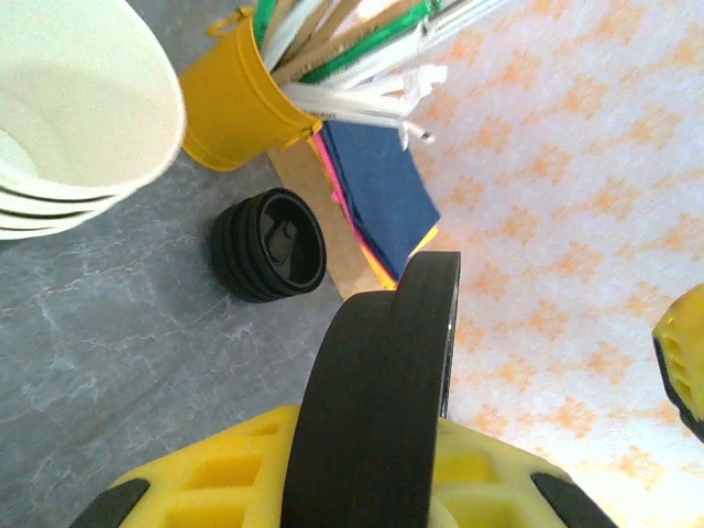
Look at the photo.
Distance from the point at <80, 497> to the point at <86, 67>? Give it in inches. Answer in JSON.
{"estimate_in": 9.3}
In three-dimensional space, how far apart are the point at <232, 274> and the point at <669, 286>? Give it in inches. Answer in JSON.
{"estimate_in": 20.9}
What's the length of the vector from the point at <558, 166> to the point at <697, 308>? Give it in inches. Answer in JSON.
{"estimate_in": 17.9}
